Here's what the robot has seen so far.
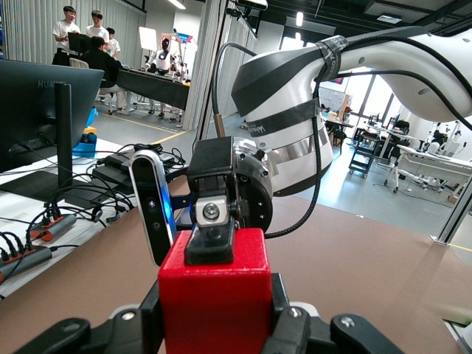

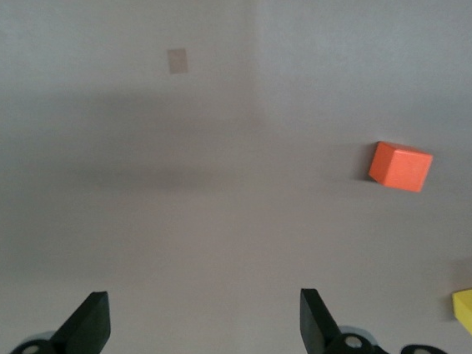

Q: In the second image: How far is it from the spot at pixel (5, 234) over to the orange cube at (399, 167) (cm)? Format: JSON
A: {"result_cm": 56.4}
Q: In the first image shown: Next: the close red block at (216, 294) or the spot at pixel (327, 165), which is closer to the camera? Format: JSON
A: {"result": "close red block at (216, 294)"}
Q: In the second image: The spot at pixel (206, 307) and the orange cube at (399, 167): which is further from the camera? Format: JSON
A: {"result": "spot at pixel (206, 307)"}
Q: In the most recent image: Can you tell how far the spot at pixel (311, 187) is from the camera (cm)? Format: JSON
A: {"result_cm": 46.0}
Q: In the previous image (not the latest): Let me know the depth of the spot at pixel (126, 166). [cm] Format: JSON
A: {"result_cm": 110.1}
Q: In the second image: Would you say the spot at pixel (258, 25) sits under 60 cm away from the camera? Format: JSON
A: {"result": true}
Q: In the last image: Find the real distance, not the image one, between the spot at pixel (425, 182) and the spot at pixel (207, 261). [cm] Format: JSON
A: {"result_cm": 33.7}
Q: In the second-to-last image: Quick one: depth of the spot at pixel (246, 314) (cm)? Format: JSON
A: {"result_cm": 12.9}
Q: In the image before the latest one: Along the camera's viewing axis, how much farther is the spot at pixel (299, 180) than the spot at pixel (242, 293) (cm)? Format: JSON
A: {"result_cm": 23.7}
